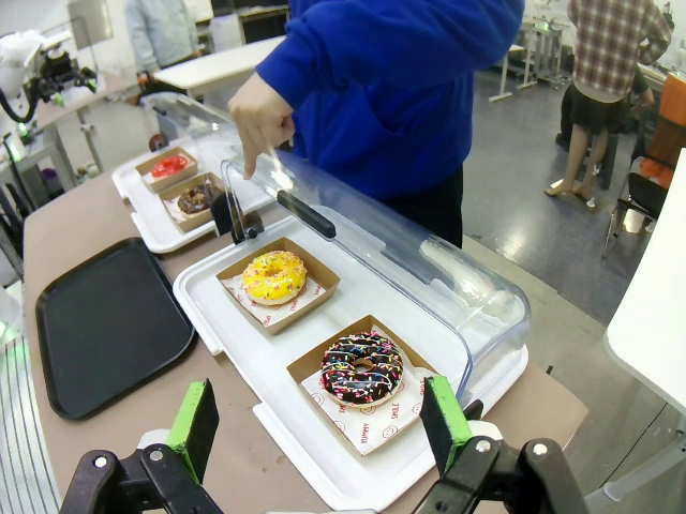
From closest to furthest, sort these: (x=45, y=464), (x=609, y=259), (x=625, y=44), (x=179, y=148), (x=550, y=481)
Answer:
(x=550, y=481), (x=45, y=464), (x=179, y=148), (x=625, y=44), (x=609, y=259)

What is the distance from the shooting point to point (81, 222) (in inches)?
30.37

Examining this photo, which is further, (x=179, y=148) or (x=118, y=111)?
(x=118, y=111)

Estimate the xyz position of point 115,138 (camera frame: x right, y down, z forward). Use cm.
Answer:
(-202.9, -112.5, 290.4)

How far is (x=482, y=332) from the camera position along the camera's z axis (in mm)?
306

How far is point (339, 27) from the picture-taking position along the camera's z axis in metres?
0.341

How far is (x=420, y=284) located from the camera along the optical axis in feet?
1.108

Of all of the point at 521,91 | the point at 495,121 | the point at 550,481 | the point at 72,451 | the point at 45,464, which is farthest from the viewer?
the point at 521,91

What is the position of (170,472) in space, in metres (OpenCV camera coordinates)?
(-0.042, 0.050, 0.078)

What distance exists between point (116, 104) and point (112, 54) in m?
0.838

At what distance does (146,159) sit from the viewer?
0.909 metres

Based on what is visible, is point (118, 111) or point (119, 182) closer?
point (119, 182)

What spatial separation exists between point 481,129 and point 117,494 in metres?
3.308

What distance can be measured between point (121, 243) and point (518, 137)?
9.744 feet

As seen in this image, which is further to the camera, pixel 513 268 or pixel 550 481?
pixel 513 268

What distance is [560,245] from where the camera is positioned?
1.847 m

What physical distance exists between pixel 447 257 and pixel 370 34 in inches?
9.38

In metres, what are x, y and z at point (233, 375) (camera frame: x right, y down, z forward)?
(-0.143, 0.143, 0.474)

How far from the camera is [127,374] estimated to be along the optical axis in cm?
47.4

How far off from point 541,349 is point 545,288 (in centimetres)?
36.2

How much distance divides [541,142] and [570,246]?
1304 mm

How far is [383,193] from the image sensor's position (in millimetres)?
719

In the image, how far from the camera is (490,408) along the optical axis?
1.370ft
